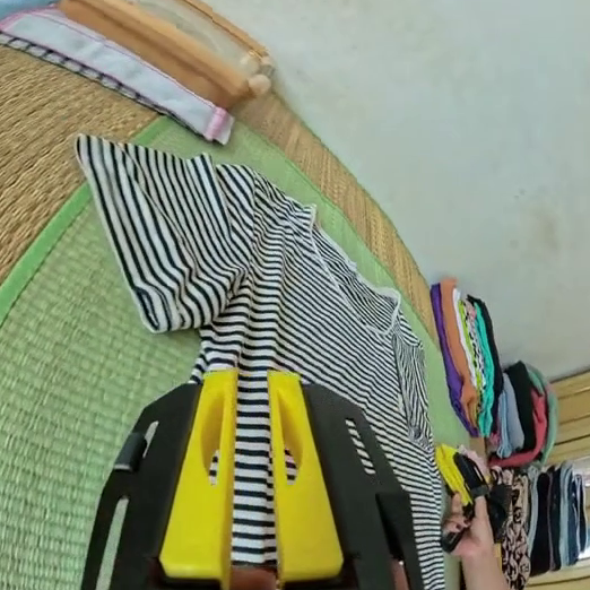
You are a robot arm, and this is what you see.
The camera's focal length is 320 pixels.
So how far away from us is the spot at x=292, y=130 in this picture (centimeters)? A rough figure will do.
Estimated at 84 cm.

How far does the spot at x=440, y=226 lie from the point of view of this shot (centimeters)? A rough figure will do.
It's about 121 cm away.

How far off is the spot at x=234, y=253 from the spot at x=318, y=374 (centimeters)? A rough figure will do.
That's roughly 20 cm.

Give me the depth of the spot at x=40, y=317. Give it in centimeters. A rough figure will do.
Looks like 19 cm.

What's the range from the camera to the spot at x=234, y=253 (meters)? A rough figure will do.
I'd estimate 0.40 m.

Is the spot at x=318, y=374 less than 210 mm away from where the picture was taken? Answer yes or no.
no

